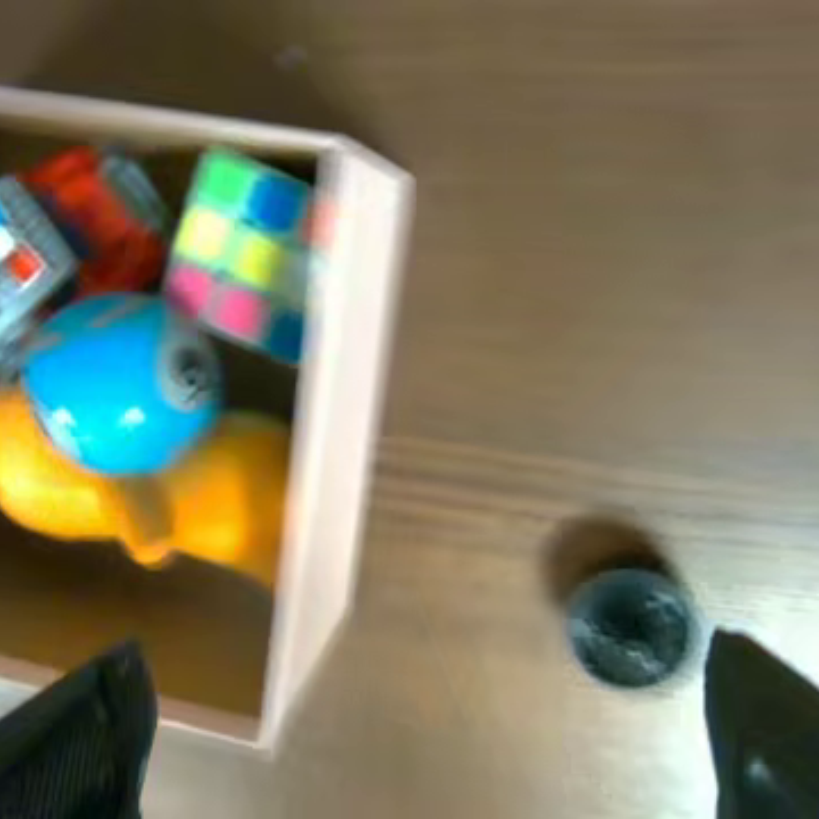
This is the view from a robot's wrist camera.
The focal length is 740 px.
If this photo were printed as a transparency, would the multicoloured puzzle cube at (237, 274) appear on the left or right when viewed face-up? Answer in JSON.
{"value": "left"}
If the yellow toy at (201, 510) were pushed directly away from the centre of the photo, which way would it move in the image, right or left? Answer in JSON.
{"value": "left"}
